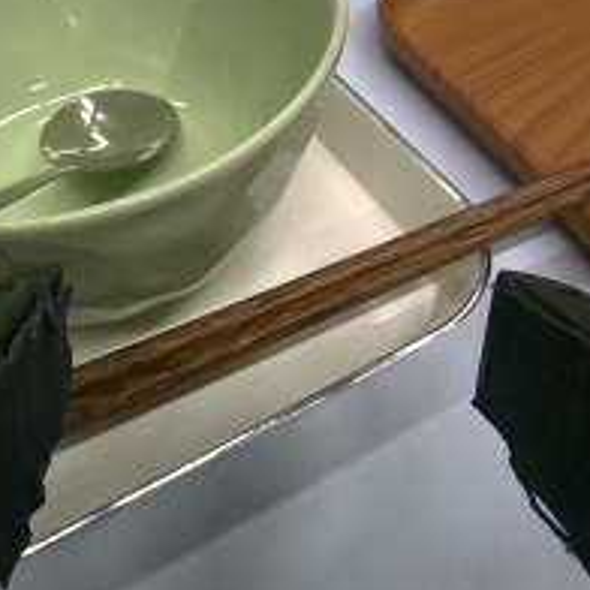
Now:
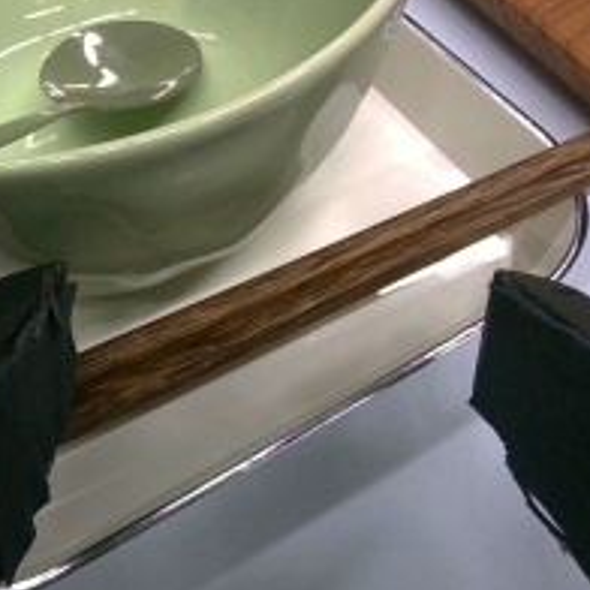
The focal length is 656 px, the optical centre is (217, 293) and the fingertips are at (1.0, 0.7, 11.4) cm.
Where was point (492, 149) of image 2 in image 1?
[420, 208]
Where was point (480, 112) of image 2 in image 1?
[410, 177]
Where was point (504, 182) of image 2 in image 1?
[421, 239]
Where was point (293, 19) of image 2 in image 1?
[252, 95]
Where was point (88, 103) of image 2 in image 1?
[80, 166]
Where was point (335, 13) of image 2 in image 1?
[281, 93]
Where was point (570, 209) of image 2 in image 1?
[475, 264]
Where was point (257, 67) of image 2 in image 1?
[223, 134]
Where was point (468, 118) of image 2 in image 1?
[401, 182]
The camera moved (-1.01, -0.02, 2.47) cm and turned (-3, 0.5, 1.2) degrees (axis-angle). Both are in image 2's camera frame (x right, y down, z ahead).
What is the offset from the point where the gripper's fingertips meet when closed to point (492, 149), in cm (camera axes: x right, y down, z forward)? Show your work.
Match in image 1: (420, 208)
Lens distortion: small
Corrected for the turn = (420, 208) rotated by (3, -0.5, -1.2) degrees = (413, 169)
Parallax in x = 413 - 492 = -79 px
Pixels from centre = 413 - 217 = 196 px
Depth = (focal length × move right - pixels from centre × move ahead) / parallax = (656 × (-1.01) - 196 × 2.47) / (-79) = (-662.56 - 484.12) / (-79) = -1146.68 / (-79) = 14.5 cm
Right of the camera = (x - centre x) × depth / focal length = (492 - 217) × 14.5 / 656 = 6.1 cm
Down from the camera = (y - centre y) × depth / focal length = (149 - 293) × 14.5 / 656 = -3.2 cm
Offset = (right, down, depth) - fingertips = (6.1, -3.2, 14.5) - (1.0, 0.7, 11.4) = (5.1, -3.9, 3.1) cm
Is that point where the fingertips would close? no
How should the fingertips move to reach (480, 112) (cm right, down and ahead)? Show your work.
Match in image 1: (410, 177)
Lens distortion: small
Corrected for the turn = (410, 177) rotated by (3, -0.5, -1.2) degrees = (403, 138)
Parallax in x = 403 - 480 = -77 px
Pixels from centre = 403 - 217 = 186 px
Depth = (focal length × move right - pixels from centre × move ahead) / parallax = (656 × (-1.01) - 186 × 2.47) / (-77) = (-662.56 - 459.42) / (-77) = -1121.98 / (-77) = 14.6 cm
Right of the camera = (x - centre x) × depth / focal length = (480 - 217) × 14.6 / 656 = 5.9 cm
Down from the camera = (y - centre y) × depth / focal length = (112 - 293) × 14.6 / 656 = -4.0 cm
Offset = (right, down, depth) - fingertips = (5.9, -4.0, 14.6) - (1.0, 0.7, 11.4) = (4.9, -4.7, 3.2) cm
Is that point where the fingertips would close? no
